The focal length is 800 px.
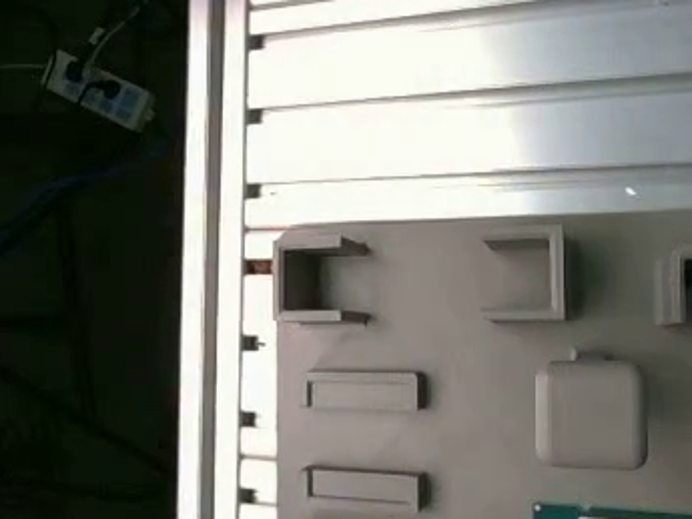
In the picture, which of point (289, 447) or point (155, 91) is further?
point (155, 91)

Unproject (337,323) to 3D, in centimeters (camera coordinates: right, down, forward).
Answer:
(-0.4, 2.7, 33.2)

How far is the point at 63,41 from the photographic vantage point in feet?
4.41

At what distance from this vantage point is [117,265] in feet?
4.13

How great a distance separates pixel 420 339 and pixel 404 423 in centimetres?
3.5

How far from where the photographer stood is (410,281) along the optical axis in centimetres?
33.1

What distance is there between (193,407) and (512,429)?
5.39 inches

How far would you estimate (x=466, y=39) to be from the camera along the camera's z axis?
13.50 inches

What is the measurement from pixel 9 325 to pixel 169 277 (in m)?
0.33

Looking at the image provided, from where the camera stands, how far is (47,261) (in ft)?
4.27

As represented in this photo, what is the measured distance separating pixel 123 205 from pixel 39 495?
51.4 centimetres

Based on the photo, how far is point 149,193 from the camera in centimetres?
124.8

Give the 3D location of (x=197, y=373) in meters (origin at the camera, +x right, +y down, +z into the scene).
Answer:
(-0.066, 0.051, 0.348)

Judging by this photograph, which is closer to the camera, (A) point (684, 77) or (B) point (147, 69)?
(A) point (684, 77)

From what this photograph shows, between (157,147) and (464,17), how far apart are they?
973 mm

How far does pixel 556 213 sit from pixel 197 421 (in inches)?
6.92

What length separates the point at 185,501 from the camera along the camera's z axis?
34.5 cm

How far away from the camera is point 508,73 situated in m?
0.34

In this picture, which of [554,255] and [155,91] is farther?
[155,91]

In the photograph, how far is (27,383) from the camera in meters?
1.30

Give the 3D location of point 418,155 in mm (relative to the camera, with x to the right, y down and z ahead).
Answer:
(30, -44, 345)
